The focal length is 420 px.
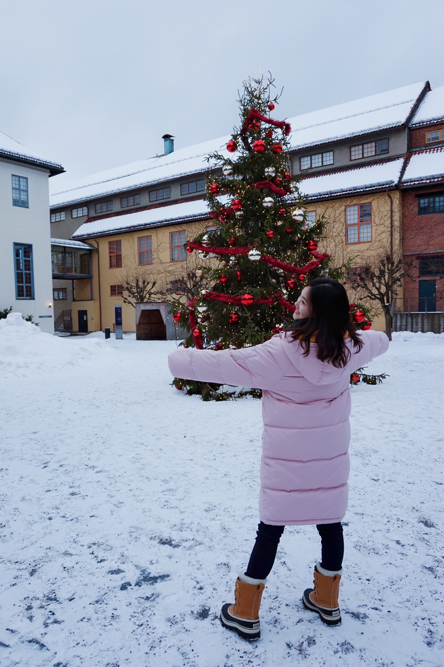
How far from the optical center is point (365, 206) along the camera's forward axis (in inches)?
906

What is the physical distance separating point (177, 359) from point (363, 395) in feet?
21.8

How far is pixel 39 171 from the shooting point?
22031mm

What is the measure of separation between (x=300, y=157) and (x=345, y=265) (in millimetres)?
21273

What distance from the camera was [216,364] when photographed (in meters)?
1.95

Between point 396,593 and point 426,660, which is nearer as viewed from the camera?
point 426,660

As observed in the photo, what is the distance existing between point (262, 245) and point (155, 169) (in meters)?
31.5

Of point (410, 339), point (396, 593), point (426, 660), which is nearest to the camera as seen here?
point (426, 660)

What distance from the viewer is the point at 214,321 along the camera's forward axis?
8105 mm

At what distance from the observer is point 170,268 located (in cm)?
3079

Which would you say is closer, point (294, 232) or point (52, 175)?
point (294, 232)

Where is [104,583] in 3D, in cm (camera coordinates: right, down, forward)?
(-73, 155, 259)

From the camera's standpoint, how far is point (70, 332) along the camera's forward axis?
35282mm

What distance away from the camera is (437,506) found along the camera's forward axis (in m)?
3.49

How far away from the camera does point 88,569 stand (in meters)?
2.74

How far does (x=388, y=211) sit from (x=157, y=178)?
1912cm

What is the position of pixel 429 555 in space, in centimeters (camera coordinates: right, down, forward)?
(141, 151, 280)

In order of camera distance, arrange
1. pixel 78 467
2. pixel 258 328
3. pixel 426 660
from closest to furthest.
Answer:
pixel 426 660 → pixel 78 467 → pixel 258 328

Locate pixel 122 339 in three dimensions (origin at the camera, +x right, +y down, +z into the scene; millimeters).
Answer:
(-5862, 380, 24970)

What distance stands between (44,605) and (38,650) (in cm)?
35

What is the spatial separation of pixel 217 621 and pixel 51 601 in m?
0.99

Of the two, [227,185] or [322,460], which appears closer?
[322,460]

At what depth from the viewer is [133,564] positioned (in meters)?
2.78
